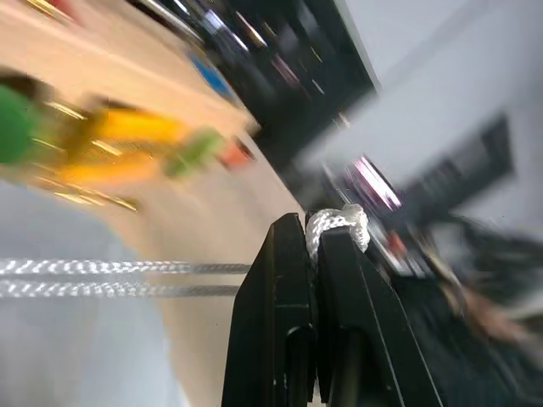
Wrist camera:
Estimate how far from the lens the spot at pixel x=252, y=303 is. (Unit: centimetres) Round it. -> Looks like 6 centimetres.
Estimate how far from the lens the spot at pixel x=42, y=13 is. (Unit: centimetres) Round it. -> Looks like 17 centimetres.
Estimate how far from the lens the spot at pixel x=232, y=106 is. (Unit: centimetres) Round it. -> Looks like 36 centimetres.
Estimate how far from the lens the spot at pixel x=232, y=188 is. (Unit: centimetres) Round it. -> Looks like 56 centimetres.
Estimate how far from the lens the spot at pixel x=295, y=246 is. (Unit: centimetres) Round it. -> Looks like 7 centimetres.
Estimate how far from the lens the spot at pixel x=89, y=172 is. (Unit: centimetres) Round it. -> Looks like 28 centimetres.
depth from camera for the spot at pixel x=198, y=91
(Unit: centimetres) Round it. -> Around 31 centimetres.
